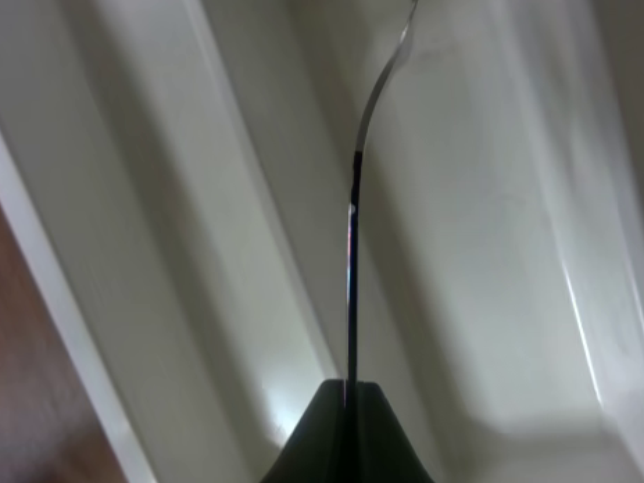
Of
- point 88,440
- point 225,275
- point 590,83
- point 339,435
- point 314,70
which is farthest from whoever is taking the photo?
point 88,440

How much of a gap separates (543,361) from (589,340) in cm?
2.0

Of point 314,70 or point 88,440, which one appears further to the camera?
point 88,440

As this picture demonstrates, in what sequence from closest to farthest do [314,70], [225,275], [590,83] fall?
1. [590,83]
2. [314,70]
3. [225,275]

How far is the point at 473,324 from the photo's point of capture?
0.19m

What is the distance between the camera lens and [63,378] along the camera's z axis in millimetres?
287

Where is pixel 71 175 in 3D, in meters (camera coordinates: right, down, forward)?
(-0.111, -0.029, 0.205)

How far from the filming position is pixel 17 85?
0.20 metres

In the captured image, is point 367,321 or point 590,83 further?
point 367,321

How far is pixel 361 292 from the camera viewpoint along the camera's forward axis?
198 millimetres

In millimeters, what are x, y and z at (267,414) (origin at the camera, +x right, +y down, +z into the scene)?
(-28, 90, 237)

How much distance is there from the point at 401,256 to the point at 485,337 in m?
0.05

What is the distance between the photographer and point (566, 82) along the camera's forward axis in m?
0.15

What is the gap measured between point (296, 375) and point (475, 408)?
0.09 m

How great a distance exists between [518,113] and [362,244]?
0.08m

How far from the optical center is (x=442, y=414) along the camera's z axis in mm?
204

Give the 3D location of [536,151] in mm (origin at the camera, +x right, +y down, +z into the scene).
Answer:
(81, -34, 165)

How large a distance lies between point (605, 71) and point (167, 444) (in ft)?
0.78

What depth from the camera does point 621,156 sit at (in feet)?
0.51

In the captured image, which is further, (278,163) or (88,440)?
(88,440)

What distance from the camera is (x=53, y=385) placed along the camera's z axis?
29.2 cm

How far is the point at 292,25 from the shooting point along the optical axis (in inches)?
7.17

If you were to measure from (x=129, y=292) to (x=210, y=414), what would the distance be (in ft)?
0.25
